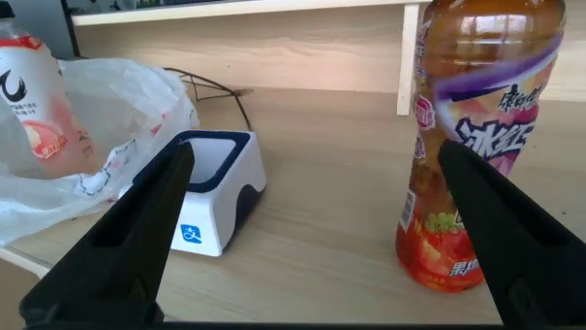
Prompt: Estimate the true distance between pixel (x=557, y=302) and pixel (x=297, y=64). Tell me briefly.
Response: Close to 59.6 cm.

Prompt: What's the depth of pixel (x=51, y=148) in this frame? Answer in a sentence.
Response: It's roughly 39.1 cm from the lens.

Prompt: Estimate the extra distance from the camera to pixel (x=369, y=242) compared with pixel (x=436, y=239). Tell me briefly.
Response: About 6.6 cm.

Prompt: Could you estimate how far pixel (x=221, y=58) is from the camera? Tell me briefly.
Response: About 68.2 cm from the camera.

Prompt: Work out how far pixel (x=557, y=302) is from the camera's viewpoint. Tell me briefly.
Response: About 6.6 cm from the camera.

Prompt: Find the depth of pixel (x=190, y=232). Tell me briefly.
Response: 25.9 cm or so.

Prompt: How far into the scene is pixel (x=297, y=64), counting from the camera? Answer in a sentence.
Response: The depth is 61.6 cm.

